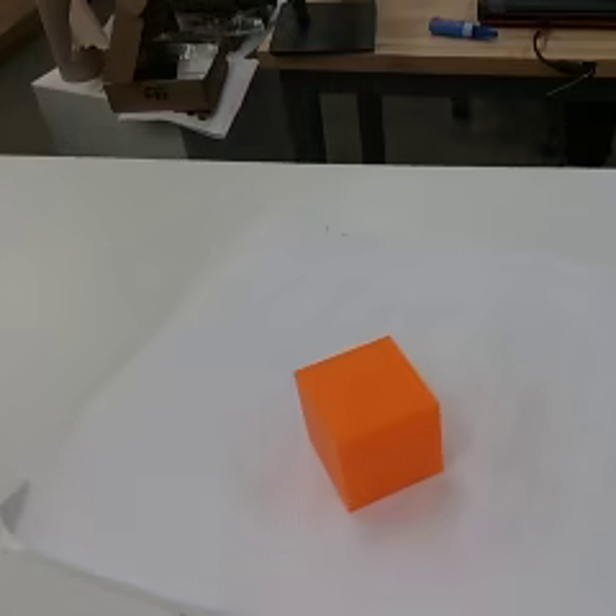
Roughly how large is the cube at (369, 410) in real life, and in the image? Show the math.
Actual span ≈ 5.5 cm
Edges: (344, 352), (404, 488)
Span in pixels = √((404 − 344)² + (488 − 352)²) = 149 px
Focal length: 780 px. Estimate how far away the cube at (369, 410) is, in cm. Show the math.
Distance from the camera = focal length × actual span / span in pixels = 780 × 5.5 / 149 = 28.8 cm
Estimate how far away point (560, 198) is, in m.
0.711
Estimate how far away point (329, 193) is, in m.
0.742
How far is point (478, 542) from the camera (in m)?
0.274
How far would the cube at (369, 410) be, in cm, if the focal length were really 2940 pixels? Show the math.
Distance from the camera = focal length × actual span / span in pixels = 2940 × 5.5 / 149 = 108.5 cm
